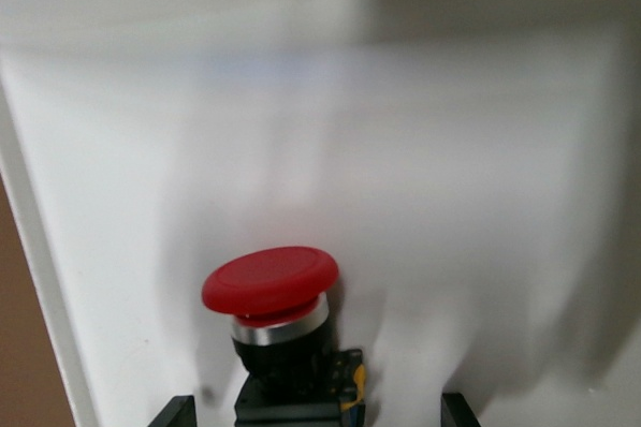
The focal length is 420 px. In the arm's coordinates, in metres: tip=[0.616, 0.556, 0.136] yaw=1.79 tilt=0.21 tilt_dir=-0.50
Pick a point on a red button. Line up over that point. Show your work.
Red button: at (273, 281)
Going straight down, the gripper lands at: (318, 402)
Error right in the image ≈ -0.003 m
Error up in the image ≈ 0.063 m
Image right, in the arm's axes = (cos(yaw), sin(yaw)) = (cos(1.79), sin(1.79)) = (-0.217, 0.976)
Image up, in the arm's axes = (-sin(yaw), cos(yaw)) = (-0.976, -0.217)
Move = error right × image right + error up × image up = -0.003 × (-0.217, 0.976) + 0.063 × (-0.976, -0.217) = (-0.061, -0.017) m
Target = tip + move = (0.616, 0.556) + (-0.061, -0.017) = (0.555, 0.539) m
Distance to move = √((-0.061)² + (-0.017)²) = 0.063 m
Lined up to begin with (within 0.02 m)? 0.063 ≥ 0.02, so no
